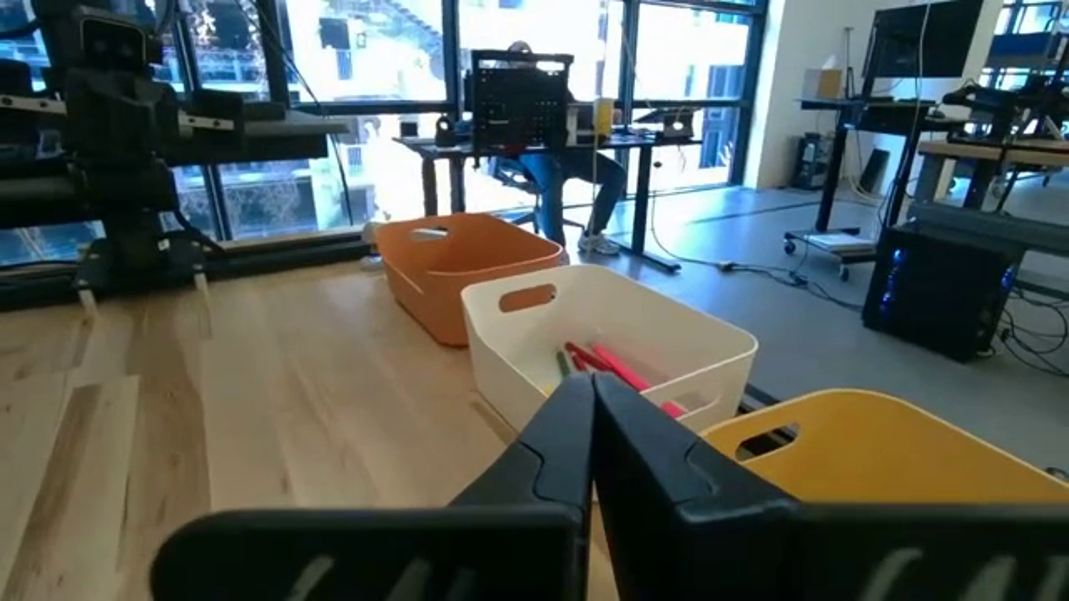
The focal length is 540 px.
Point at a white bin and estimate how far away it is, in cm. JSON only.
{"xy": [689, 351], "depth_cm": 41.0}
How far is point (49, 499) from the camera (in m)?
0.32
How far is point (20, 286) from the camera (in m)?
0.56
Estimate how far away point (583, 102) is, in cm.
277.3
